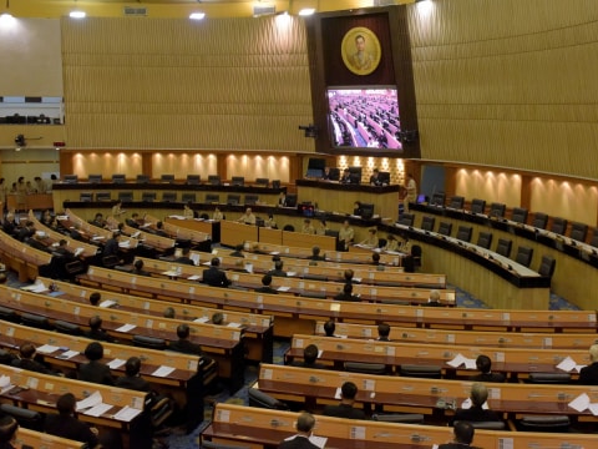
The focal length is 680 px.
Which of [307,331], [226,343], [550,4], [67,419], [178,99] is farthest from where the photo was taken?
[178,99]

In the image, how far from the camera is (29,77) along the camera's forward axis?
25.1 metres

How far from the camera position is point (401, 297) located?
12.0m

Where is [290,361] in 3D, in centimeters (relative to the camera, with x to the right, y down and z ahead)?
(-10, 174, 861)

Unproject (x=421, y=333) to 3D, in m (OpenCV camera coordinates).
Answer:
(1.69, 1.50, 9.40)

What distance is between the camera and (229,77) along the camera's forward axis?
25534mm

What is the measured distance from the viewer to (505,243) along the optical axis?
15.5m

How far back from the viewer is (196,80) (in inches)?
1014

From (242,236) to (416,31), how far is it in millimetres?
8237

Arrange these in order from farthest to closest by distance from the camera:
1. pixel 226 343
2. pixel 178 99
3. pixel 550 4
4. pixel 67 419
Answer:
pixel 178 99 → pixel 550 4 → pixel 226 343 → pixel 67 419

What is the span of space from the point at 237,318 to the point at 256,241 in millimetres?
9738

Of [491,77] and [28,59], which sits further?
[28,59]

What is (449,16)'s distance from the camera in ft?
65.1

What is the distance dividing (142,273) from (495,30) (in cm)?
1160

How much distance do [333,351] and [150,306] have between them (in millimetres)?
3372

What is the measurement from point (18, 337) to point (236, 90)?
17.9 metres

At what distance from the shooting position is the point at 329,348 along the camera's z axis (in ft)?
28.8

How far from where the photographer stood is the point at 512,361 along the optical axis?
840 cm

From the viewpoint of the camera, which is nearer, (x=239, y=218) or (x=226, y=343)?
(x=226, y=343)

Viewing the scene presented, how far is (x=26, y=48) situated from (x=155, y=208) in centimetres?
827

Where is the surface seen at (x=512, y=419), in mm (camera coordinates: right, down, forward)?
(2158, 1972, 6942)

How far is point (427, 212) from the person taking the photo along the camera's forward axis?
19.1 meters

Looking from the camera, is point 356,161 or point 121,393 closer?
point 121,393
